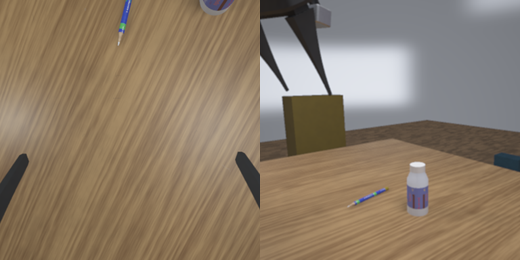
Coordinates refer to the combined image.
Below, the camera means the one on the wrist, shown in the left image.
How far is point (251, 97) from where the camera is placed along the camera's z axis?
323 millimetres

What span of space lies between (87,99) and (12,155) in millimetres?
151

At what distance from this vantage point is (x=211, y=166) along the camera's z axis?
334mm

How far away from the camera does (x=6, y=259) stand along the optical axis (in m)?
0.374

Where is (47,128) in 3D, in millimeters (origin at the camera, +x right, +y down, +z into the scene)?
(-128, -2, 352)

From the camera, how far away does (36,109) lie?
35.1cm

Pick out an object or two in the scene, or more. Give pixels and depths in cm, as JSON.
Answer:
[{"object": "pen", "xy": [124, 19], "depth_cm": 32.1}]

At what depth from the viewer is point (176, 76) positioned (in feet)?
1.080

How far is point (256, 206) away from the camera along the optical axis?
1.093 feet

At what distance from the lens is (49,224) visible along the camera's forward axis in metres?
0.363

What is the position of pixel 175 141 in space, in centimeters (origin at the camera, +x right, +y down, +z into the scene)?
(6.7, 1.7, 33.6)

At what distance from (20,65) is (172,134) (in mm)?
252

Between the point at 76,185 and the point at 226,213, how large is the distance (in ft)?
0.751

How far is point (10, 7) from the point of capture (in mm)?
342

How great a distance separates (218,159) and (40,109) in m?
0.278
